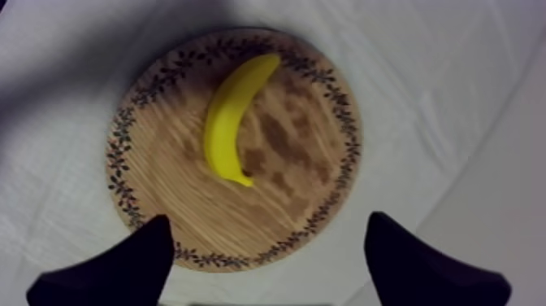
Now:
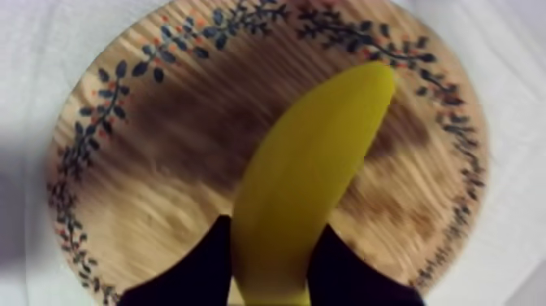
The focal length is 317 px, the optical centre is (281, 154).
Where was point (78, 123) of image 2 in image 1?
[157, 77]
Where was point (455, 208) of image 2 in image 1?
[342, 166]
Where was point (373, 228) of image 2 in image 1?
[294, 169]
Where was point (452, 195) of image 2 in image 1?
[341, 157]
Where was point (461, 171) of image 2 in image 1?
[346, 143]
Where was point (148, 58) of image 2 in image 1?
[207, 53]
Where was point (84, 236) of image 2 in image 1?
[128, 148]
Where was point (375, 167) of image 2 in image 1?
[298, 130]
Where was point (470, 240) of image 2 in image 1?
[353, 195]
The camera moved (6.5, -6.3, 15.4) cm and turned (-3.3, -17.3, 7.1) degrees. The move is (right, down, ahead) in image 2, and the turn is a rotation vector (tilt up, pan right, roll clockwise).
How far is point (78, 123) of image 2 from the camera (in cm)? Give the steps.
Match in image 1: (157, 77)
Lens distortion: too large to triangulate
Depth: about 13.8 cm
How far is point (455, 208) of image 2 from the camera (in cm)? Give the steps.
Match in image 1: (342, 166)
Lens distortion: too large to triangulate
Depth: about 20.1 cm
